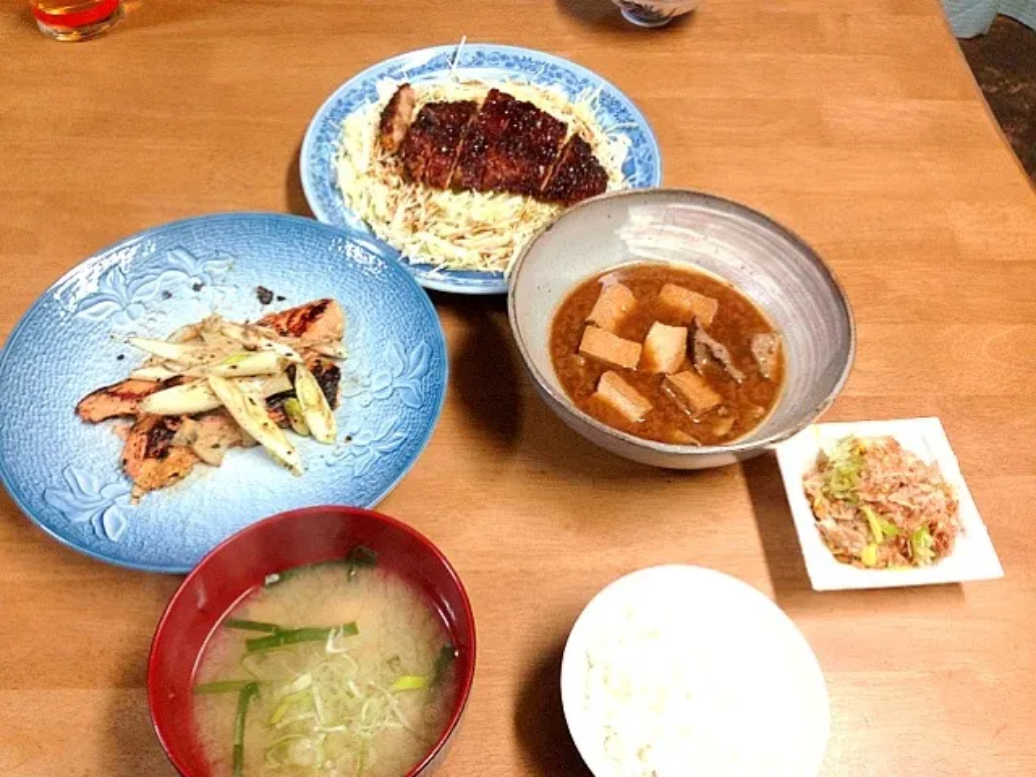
For a two-finger grasp, how wide is the blue and white oval plate @ (465, 70) in cm? Answer in JSON.
Answer:
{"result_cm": 22.4}
Hey, how wide's the white rectangular plate @ (926, 449) in cm? Answer in JSON.
Answer:
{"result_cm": 9.6}
Quick question, how long is the fried tofu cube @ (609, 348) in cm? Answer in JSON.
Answer:
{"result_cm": 3.3}
From the camera, how far is the white rectangular plate @ (926, 449) in cm? Answer in JSON.
Answer:
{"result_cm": 70.9}
